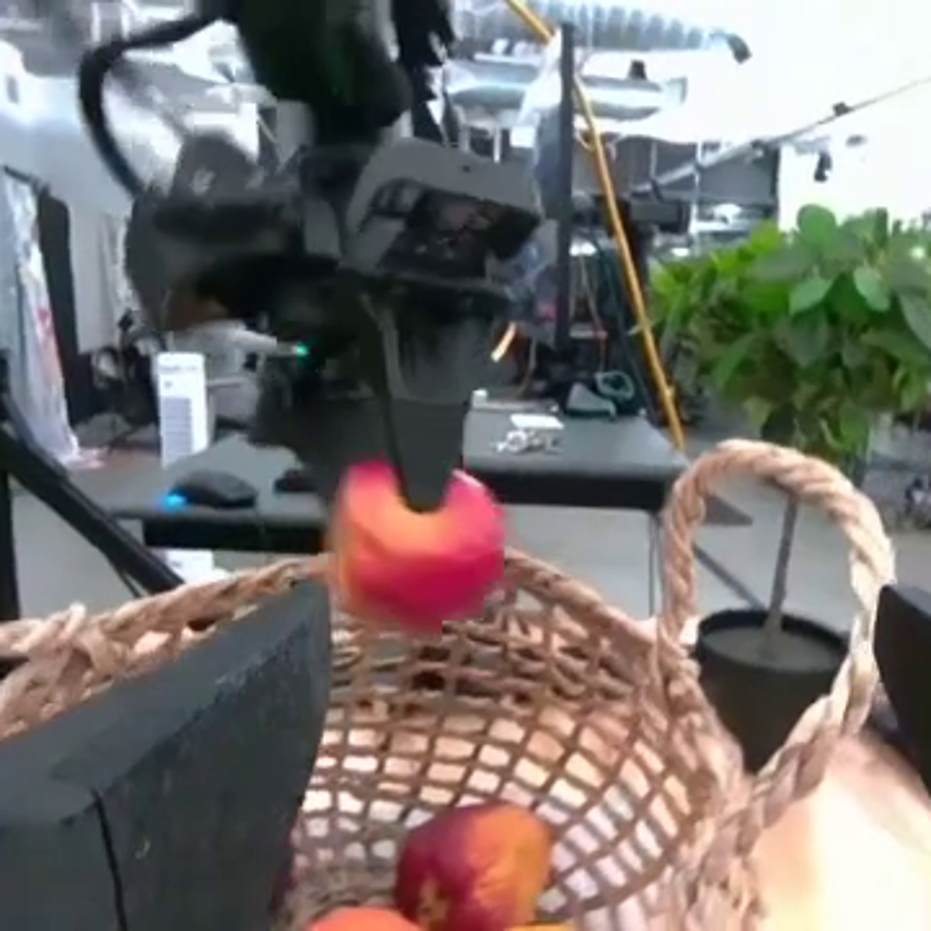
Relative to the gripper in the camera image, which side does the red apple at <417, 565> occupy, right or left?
Left

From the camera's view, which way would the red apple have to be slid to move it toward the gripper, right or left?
Right

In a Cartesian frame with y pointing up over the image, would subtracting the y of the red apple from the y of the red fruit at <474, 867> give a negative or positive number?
Negative

